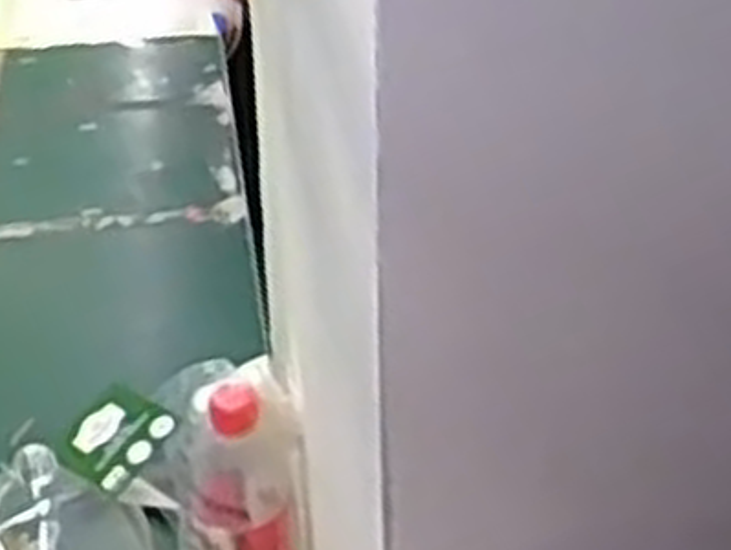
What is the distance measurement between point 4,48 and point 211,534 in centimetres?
119.7

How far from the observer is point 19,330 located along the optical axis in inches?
59.72

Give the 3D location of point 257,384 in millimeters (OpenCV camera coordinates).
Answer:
(-70, 71, 943)

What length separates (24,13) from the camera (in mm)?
2105

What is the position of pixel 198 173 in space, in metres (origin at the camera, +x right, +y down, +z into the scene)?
(-0.196, -0.122, 1.689)

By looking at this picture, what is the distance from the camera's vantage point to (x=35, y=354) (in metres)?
1.520

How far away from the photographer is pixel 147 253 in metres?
1.579

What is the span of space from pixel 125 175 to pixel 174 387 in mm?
770

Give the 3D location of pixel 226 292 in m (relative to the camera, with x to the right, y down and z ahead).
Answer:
(-0.152, 0.018, 1.589)

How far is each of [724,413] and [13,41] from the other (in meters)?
1.569

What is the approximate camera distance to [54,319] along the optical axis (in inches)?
60.27

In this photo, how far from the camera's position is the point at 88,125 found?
71.11 inches

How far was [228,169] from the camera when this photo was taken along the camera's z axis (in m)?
1.673

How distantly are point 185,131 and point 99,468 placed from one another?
0.950m

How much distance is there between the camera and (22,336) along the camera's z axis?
151.8cm

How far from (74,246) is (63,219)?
0.149ft

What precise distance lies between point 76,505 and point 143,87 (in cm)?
101.9

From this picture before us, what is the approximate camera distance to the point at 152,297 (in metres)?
1.576
